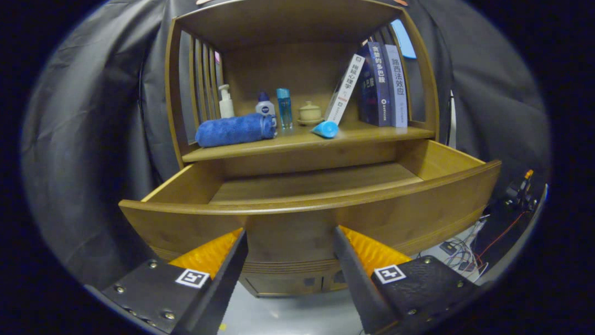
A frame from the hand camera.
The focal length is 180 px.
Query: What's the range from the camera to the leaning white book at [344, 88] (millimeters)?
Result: around 437 mm
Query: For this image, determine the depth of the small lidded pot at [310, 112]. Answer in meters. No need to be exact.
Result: around 0.52 m
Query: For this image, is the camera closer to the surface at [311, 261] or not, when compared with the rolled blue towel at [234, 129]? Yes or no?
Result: yes
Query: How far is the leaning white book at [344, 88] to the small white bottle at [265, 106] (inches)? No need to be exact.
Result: around 10 in
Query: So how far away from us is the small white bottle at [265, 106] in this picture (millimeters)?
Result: around 535 mm
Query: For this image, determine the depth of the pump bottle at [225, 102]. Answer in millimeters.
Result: around 495 mm
